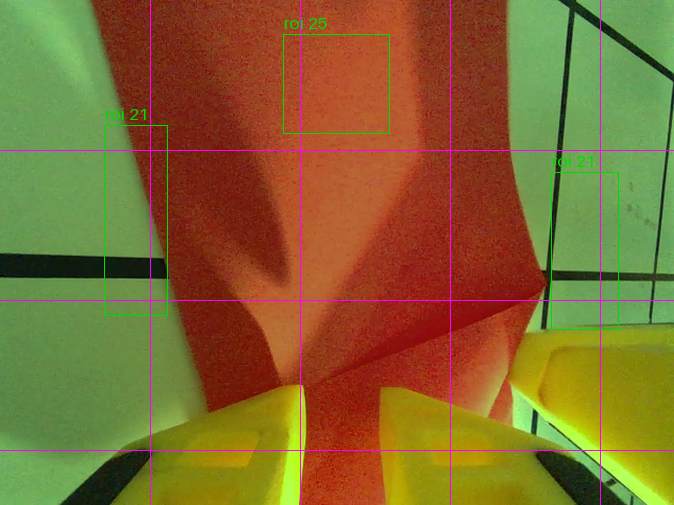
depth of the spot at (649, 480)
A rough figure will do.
78 millimeters
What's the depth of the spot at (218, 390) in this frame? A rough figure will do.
87 millimeters
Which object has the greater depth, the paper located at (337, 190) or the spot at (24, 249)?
the paper located at (337, 190)
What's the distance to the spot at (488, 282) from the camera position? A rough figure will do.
134 millimeters
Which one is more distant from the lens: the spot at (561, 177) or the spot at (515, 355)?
the spot at (561, 177)
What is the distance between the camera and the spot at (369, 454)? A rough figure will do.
109 millimeters
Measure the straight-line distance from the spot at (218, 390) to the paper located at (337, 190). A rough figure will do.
52 millimeters
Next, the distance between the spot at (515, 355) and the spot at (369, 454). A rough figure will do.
54 millimeters
